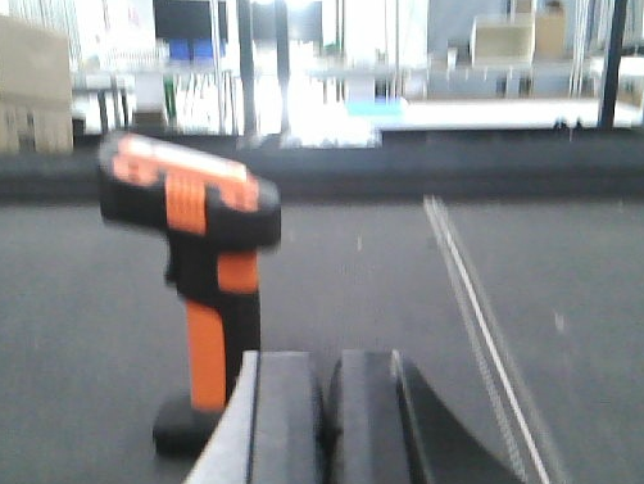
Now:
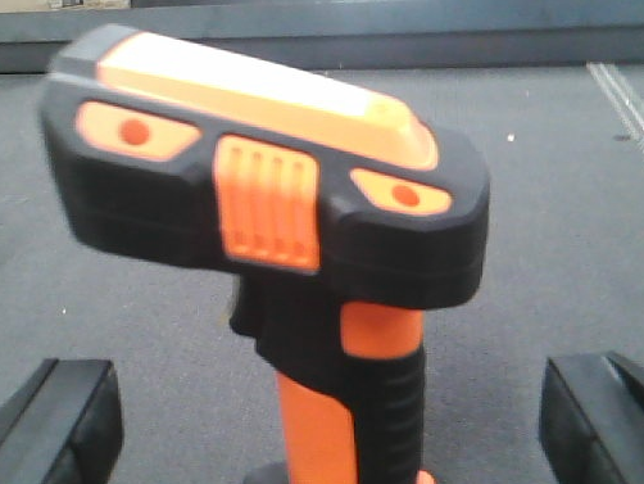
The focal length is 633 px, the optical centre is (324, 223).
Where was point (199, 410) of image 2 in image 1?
[131, 384]
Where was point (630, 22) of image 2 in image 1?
[449, 172]
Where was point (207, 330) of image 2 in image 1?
[136, 348]
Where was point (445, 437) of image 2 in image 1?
hidden
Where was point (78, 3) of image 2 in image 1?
[32, 149]
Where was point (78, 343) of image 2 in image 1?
[46, 357]
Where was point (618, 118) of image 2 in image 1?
[433, 232]
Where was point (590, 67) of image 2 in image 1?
[425, 202]
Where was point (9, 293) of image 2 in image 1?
out of view
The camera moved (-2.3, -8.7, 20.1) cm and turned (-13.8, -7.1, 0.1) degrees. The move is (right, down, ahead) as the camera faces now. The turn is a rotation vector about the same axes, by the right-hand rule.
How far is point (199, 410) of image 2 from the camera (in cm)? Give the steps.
Match in image 1: (131, 384)
Lens distortion: small
Without the rotation = (131, 384) rotated by (13.8, 7.1, -0.1) degrees = (219, 226)
Shift in y = 226 - 410 = -184 px
Pixels from centre = 226 - 223 = 3 px
Depth = (focal length · move down - pixels from centre · move ahead) / shift = (633 · (-8.7) - 3 · 20.1) / (-184) = (-5507.1 - 60.3) / (-184) = -5567.4 / (-184) = 30.3 cm
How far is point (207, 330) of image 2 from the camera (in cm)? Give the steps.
Match in image 1: (136, 348)
Lens distortion: small
Without the rotation = (136, 348) rotated by (13.8, 7.1, -0.1) degrees = (222, 193)
Shift in y = 193 - 330 = -137 px
Pixels from centre = 193 - 223 = -30 px
Depth = (focal length · move down - pixels from centre · move ahead) / shift = (633 · (-8.7) - (-30) · 20.1) / (-137) = (-5507.1 - (-603)) / (-137) = -4904.1 / (-137) = 35.8 cm
